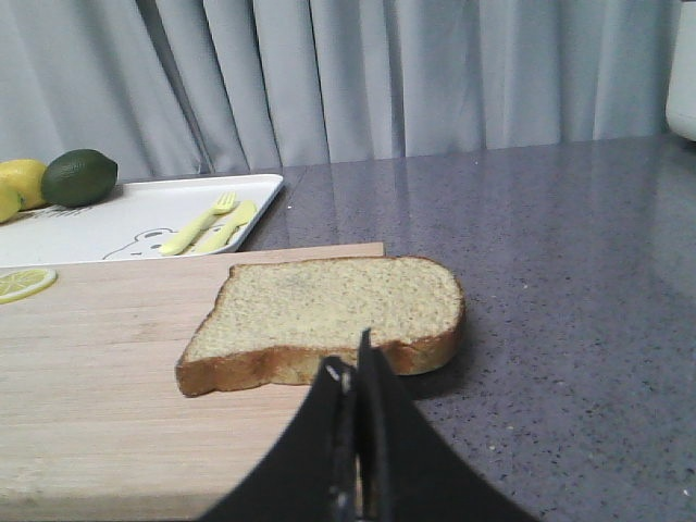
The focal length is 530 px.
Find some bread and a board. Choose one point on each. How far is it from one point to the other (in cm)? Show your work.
Bread: pixel (325, 315), depth ≈ 28.0 cm
Board: pixel (99, 392), depth ≈ 26.9 cm
Offset across the image ≈ 11.8 cm
Depth offset = 28.0 - 26.9 = 1.1 cm
Straight-line distance = √(offset across the image² + depth offset²) = √(11.8² + 1.1²) = 11.9 cm
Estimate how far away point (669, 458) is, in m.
0.21
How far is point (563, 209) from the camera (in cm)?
49.5
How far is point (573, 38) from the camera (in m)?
0.68
